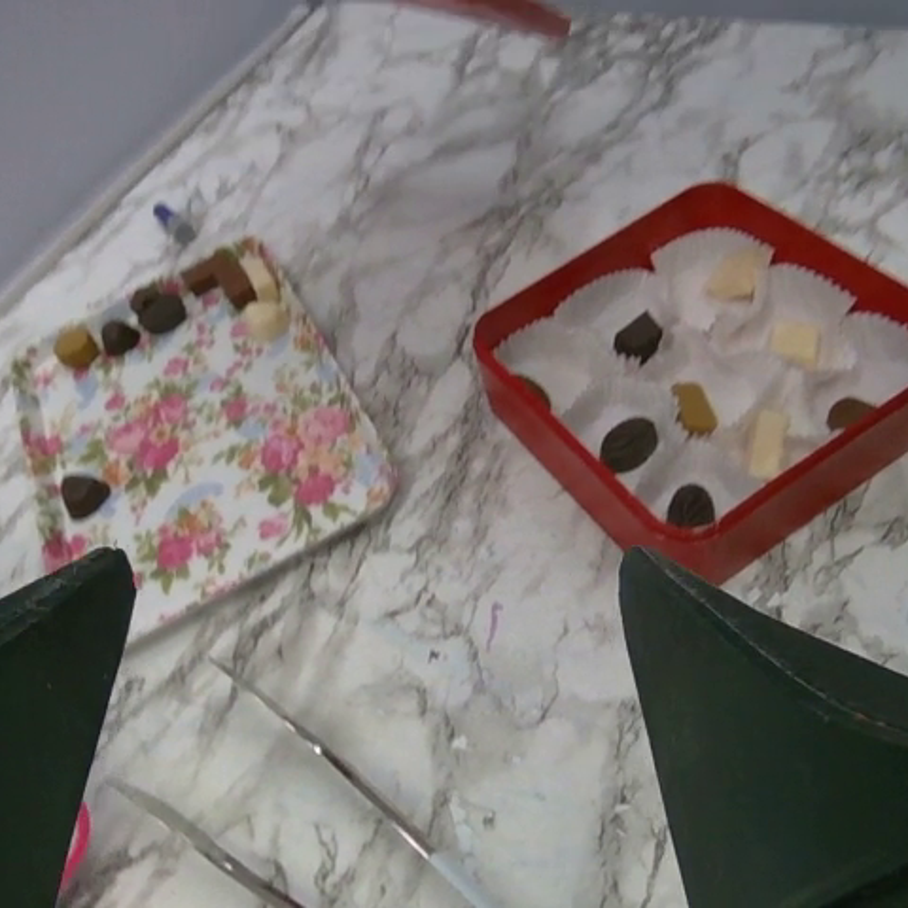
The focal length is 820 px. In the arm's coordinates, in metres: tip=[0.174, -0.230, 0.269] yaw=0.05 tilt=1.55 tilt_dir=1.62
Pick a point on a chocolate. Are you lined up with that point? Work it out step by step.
Chocolate: at (630, 443)
Where the gripper would land, going straight down: (545, 877)
Gap right in the picture: about 0.071 m
Gap up in the picture: about 0.205 m
Picture right, in the arm's axes = (cos(yaw), sin(yaw)) = (cos(0.05), sin(0.05)) = (0.999, 0.050)
Picture up, in the arm's axes = (-sin(yaw), cos(yaw)) = (-0.050, 0.999)
Move = gap right * picture right + gap up * picture up = 0.071 * (0.999, 0.050) + 0.205 * (-0.050, 0.999) = (0.061, 0.208) m
Goal = tip + move = (0.174, -0.230) + (0.061, 0.208) = (0.235, -0.022) m
Length of the move = sqrt(0.061^2 + 0.208^2) = 0.217 m
Lined up (within 0.02 m)? 0.217 >= 0.02, so no
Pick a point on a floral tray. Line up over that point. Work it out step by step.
Floral tray: at (218, 426)
Where the gripper would land, going straight down: (545, 877)
Gap right in the picture: about -0.182 m
Gap up in the picture: about 0.280 m
Picture right, in the arm's axes = (cos(yaw), sin(yaw)) = (cos(0.05), sin(0.05)) = (0.999, 0.050)
Picture up, in the arm's axes = (-sin(yaw), cos(yaw)) = (-0.050, 0.999)
Move = gap right * picture right + gap up * picture up = -0.182 * (0.999, 0.050) + 0.280 * (-0.050, 0.999) = (-0.196, 0.271) m
Goal = tip + move = (0.174, -0.230) + (-0.196, 0.271) = (-0.022, 0.041) m
Length of the move = sqrt((-0.196)^2 + 0.271^2) = 0.334 m
Lined up before the move (within 0.02 m)? 0.334 >= 0.02, so no
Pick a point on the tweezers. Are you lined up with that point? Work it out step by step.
Tweezers: at (156, 808)
Where the gripper would land, going straight down: (545, 877)
Gap right in the picture: about -0.184 m
Gap up in the picture: about 0.040 m
Picture right, in the arm's axes = (cos(yaw), sin(yaw)) = (cos(0.05), sin(0.05)) = (0.999, 0.050)
Picture up, in the arm's axes = (-sin(yaw), cos(yaw)) = (-0.050, 0.999)
Move = gap right * picture right + gap up * picture up = -0.184 * (0.999, 0.050) + 0.040 * (-0.050, 0.999) = (-0.186, 0.031) m
Goal = tip + move = (0.174, -0.230) + (-0.186, 0.031) = (-0.012, -0.199) m
Length of the move = sqrt((-0.186)^2 + 0.031^2) = 0.189 m
Lined up (within 0.02 m)? 0.189 >= 0.02, so no
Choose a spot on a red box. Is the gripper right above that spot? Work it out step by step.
Red box: at (714, 549)
Where the gripper would land, going straight down: (545, 877)
Gap right in the picture: about 0.094 m
Gap up in the picture: about 0.119 m
Picture right, in the arm's axes = (cos(yaw), sin(yaw)) = (cos(0.05), sin(0.05)) = (0.999, 0.050)
Picture up, in the arm's axes = (-sin(yaw), cos(yaw)) = (-0.050, 0.999)
Move = gap right * picture right + gap up * picture up = 0.094 * (0.999, 0.050) + 0.119 * (-0.050, 0.999) = (0.088, 0.124) m
Goal = tip + move = (0.174, -0.230) + (0.088, 0.124) = (0.262, -0.106) m
Length of the move = sqrt(0.088^2 + 0.124^2) = 0.152 m
Lined up (within 0.02 m)? 0.152 >= 0.02, so no
